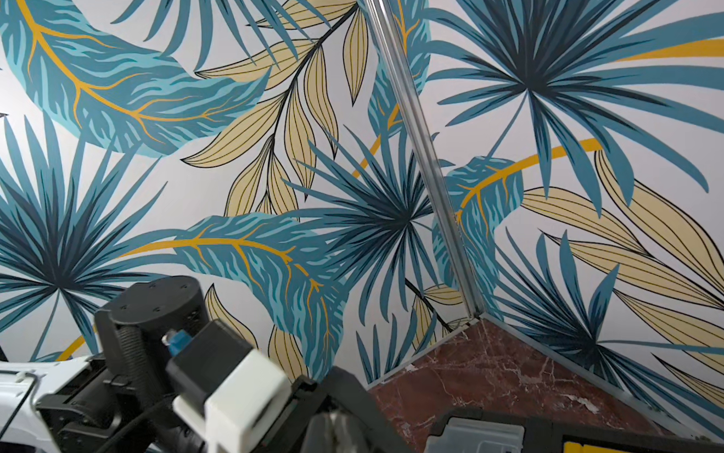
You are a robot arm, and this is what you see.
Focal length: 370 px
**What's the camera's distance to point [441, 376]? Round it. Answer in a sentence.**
Measured from the camera, point [441, 376] is 0.77 m away.

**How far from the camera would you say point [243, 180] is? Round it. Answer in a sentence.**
The picture puts point [243, 180] at a depth of 0.72 m.

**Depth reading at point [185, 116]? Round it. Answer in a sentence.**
The picture puts point [185, 116] at a depth of 0.67 m.

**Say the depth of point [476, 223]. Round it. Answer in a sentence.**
Point [476, 223] has a depth from the camera of 0.81 m.

